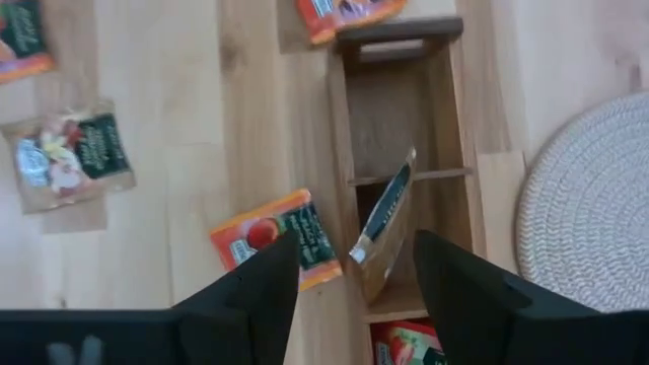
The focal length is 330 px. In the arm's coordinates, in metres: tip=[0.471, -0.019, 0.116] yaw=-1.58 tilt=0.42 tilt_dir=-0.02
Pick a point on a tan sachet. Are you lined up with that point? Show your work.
Tan sachet: pixel (385, 228)
Where the gripper would land: (343, 226)
Offset right in the picture: about 0.017 m
Offset up in the picture: about 0.001 m
Picture right, in the arm's axes = (cos(yaw), sin(yaw)) = (cos(-1.58), sin(-1.58)) = (-0.009, -1.000)
Picture up, in the arm's axes = (-sin(yaw), cos(yaw)) = (1.000, -0.009)
Move = offset right * picture right + offset up * picture up = 0.017 * (-0.009, -1.000) + 0.001 * (1.000, -0.009) = (0.001, -0.017) m
New position = tip + move = (0.471, -0.019) + (0.001, -0.017) = (0.472, -0.036) m
Length of the move = sqrt(0.001^2 + (-0.017)^2) = 0.017 m
Lined up (within 0.02 m)? 0.017 < 0.02, so yes
